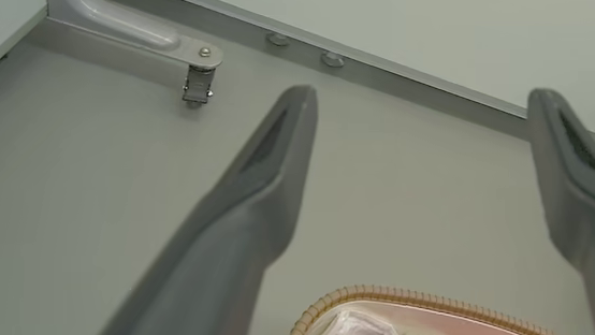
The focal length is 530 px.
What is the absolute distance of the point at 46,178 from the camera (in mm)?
673

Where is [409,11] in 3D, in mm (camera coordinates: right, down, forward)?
(170, -240, 768)

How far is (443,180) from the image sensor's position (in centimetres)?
80.7

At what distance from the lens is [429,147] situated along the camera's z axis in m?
0.85

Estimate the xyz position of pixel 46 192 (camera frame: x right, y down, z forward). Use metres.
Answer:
(-0.279, 0.026, 0.659)

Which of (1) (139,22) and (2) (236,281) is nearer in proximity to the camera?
(2) (236,281)

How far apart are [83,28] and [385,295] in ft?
1.76

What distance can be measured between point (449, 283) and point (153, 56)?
54.5cm

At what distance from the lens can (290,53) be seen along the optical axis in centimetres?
93.2

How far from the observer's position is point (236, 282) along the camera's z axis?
0.08 metres

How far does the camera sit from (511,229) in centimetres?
77.5

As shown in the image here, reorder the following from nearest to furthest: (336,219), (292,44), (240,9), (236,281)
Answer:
(236,281), (336,219), (240,9), (292,44)

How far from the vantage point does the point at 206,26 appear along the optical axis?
0.92 metres

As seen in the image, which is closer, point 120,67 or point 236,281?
point 236,281

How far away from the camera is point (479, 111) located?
3.124ft

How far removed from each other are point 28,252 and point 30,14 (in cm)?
29.6

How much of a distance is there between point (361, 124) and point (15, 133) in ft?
1.53

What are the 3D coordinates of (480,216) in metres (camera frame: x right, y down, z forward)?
(0.279, 0.077, 0.776)

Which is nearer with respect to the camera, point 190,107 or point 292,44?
point 190,107

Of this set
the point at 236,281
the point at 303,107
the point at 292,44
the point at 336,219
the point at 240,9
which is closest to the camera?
the point at 236,281

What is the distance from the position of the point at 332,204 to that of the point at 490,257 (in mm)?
241

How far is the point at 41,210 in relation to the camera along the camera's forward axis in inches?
25.41

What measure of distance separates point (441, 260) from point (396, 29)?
35.9 centimetres
